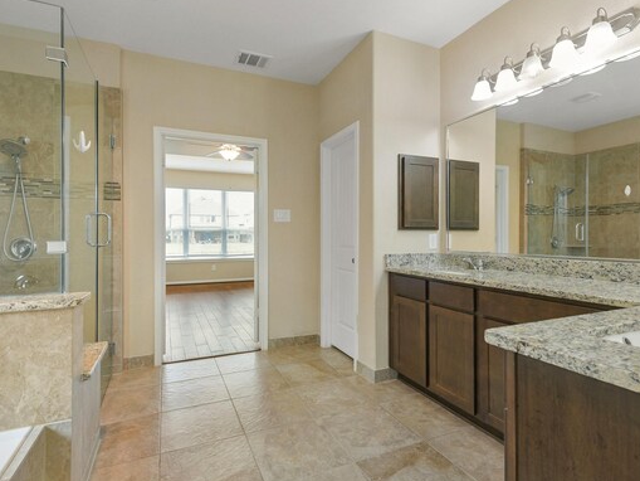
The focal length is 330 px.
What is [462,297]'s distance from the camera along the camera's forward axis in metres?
2.07

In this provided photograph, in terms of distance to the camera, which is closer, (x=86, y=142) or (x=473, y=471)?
(x=473, y=471)

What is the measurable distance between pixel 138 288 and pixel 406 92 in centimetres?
288

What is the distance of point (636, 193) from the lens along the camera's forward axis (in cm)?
181

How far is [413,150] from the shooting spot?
279 centimetres

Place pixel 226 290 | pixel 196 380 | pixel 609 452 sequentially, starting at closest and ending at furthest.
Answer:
1. pixel 609 452
2. pixel 196 380
3. pixel 226 290

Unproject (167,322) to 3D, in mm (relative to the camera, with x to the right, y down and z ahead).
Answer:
(-2035, 1100, 4354)

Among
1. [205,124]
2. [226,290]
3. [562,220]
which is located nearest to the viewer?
[562,220]

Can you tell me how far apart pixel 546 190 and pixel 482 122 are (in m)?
0.73

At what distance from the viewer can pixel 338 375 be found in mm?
2754

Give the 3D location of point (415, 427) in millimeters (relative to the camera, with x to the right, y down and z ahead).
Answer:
(577, 1134, 2021)

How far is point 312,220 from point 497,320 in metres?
2.16

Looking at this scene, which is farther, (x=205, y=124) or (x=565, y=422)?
(x=205, y=124)

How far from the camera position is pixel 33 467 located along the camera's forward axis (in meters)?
1.18

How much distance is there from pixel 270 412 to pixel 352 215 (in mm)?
1740

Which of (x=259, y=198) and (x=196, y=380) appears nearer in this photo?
(x=196, y=380)

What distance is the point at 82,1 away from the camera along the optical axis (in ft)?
7.49

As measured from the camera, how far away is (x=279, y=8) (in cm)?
238

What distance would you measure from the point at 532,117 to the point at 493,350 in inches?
62.5

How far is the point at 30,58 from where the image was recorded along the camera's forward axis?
6.70 ft

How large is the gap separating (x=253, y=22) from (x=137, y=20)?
89 centimetres

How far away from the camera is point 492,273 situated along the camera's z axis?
2266mm

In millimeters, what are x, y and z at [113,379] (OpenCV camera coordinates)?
(-1686, 1135, 2651)
